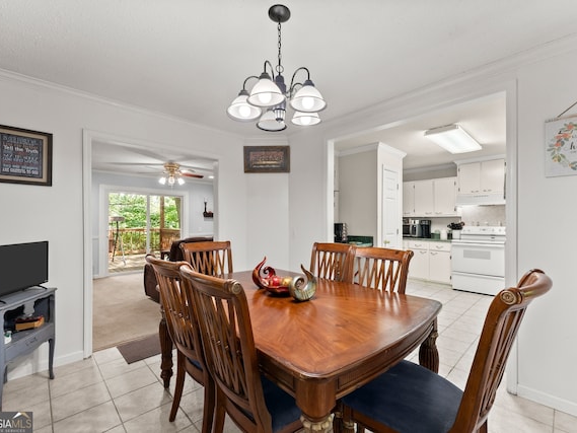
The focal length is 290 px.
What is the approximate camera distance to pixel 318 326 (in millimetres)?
1240

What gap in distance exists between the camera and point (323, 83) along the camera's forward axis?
2406mm

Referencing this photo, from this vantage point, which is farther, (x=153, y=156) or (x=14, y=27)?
(x=153, y=156)

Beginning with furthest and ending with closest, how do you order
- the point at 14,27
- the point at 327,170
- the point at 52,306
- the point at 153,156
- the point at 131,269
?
the point at 131,269, the point at 153,156, the point at 327,170, the point at 52,306, the point at 14,27

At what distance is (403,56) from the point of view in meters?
2.01

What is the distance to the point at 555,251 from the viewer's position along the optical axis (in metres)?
1.88

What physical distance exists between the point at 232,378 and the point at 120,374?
176 cm

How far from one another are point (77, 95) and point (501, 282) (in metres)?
5.86

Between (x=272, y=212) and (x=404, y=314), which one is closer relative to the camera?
(x=404, y=314)

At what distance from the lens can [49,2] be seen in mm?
1527

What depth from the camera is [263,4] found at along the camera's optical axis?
1.52 meters

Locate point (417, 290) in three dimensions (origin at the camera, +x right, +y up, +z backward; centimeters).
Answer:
(218, -125, -484)

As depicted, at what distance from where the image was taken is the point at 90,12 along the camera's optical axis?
159 cm

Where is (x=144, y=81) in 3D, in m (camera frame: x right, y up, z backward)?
(-1.18, 1.11, -2.39)

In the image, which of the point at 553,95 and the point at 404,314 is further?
the point at 553,95

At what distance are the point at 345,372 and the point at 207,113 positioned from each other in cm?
289

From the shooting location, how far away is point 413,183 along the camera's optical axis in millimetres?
5965

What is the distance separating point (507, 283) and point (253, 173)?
2.96 metres

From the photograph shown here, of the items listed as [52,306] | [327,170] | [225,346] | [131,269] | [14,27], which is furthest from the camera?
[131,269]

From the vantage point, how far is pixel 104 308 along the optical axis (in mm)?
4007

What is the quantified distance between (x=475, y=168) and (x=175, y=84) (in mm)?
5007

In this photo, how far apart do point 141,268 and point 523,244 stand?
7.31m

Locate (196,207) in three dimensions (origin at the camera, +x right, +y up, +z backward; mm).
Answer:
(-2484, 246, -7816)
